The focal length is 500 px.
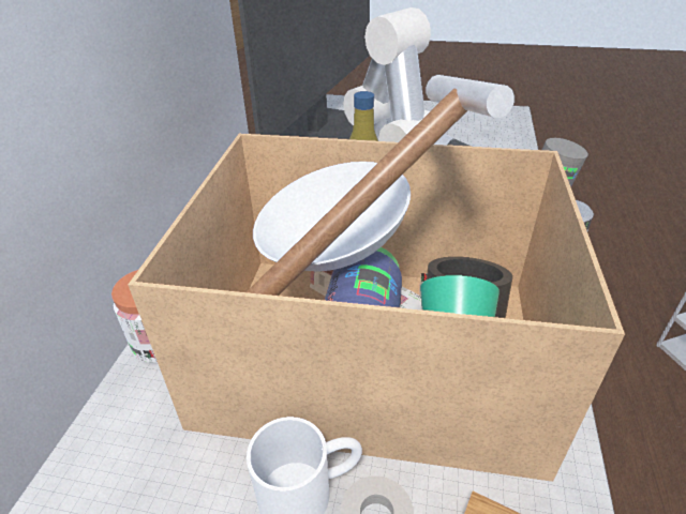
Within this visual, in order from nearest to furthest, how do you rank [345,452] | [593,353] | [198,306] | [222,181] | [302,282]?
[593,353]
[198,306]
[345,452]
[222,181]
[302,282]

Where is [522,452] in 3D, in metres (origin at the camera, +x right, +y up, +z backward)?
(0.175, -0.191, -0.492)

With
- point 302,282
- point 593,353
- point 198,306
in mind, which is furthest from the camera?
point 302,282

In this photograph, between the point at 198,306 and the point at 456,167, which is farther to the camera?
the point at 456,167

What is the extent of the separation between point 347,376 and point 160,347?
181 millimetres

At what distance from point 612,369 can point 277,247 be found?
5.140 feet

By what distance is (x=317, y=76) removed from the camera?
3.475 feet

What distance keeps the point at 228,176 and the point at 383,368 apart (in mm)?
323

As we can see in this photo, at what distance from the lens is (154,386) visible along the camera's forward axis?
0.617 metres

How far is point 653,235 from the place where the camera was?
7.569ft

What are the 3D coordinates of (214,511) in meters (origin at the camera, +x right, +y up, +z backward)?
(-0.126, -0.251, -0.498)

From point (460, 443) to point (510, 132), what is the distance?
849 mm

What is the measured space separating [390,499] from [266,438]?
13.3cm

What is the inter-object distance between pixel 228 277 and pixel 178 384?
17.9 cm

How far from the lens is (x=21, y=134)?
2.255 feet

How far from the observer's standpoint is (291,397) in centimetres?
49.7

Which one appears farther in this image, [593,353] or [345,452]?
[345,452]

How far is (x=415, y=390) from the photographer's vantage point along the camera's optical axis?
1.505 feet

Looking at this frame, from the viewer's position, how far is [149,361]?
637 mm

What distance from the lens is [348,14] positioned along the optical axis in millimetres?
1138

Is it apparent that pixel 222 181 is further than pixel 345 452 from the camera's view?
Yes

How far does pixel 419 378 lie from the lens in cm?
44.7

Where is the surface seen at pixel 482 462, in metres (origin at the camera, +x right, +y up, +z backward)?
(0.142, -0.209, -0.514)
